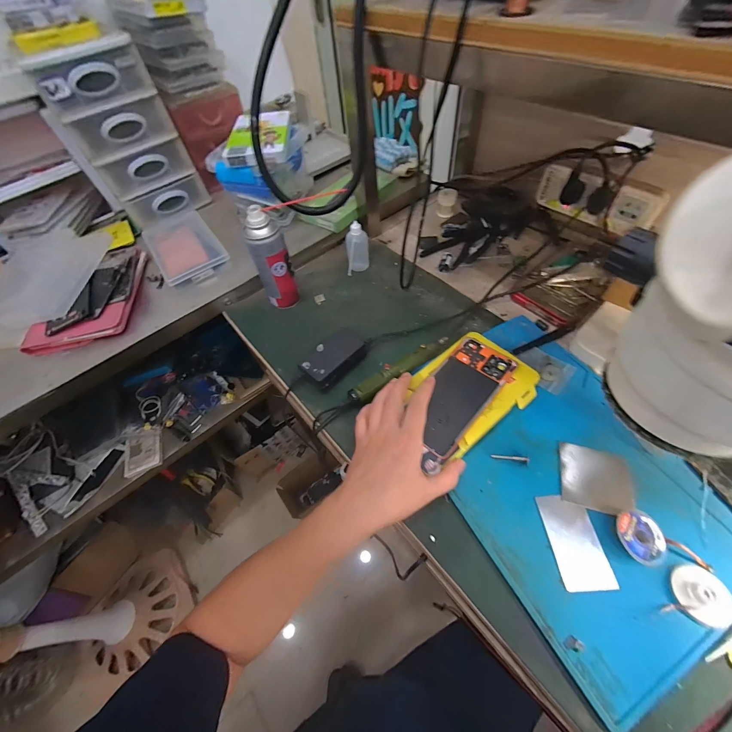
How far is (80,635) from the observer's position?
0.785 meters

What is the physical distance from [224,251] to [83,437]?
510 millimetres

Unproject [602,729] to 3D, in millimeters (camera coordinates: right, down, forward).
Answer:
(178, 274, 235)

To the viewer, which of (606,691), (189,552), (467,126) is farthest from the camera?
(189,552)

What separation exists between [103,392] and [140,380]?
0.068 metres

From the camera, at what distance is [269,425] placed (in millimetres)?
1031

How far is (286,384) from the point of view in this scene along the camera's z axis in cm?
42.7

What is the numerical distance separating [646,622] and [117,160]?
90.5cm

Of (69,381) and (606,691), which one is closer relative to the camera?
(606,691)

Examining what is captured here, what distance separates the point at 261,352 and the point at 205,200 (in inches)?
16.21

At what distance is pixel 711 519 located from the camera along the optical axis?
0.981 feet

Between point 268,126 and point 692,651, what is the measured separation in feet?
2.744

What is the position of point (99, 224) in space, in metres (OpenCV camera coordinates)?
(-0.551, -0.293, 0.646)

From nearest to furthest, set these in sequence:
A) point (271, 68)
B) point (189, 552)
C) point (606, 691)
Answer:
point (606, 691)
point (271, 68)
point (189, 552)

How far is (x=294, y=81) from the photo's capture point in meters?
0.785

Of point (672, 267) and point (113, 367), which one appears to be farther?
point (113, 367)

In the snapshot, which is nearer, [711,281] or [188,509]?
[711,281]

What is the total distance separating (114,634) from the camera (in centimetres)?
82.7

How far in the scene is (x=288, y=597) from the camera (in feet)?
1.020

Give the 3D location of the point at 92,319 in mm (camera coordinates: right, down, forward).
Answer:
(-404, -69, 461)

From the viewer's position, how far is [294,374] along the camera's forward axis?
423 mm

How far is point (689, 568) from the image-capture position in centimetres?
27.8

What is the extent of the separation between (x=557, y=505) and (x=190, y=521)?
1.082 meters
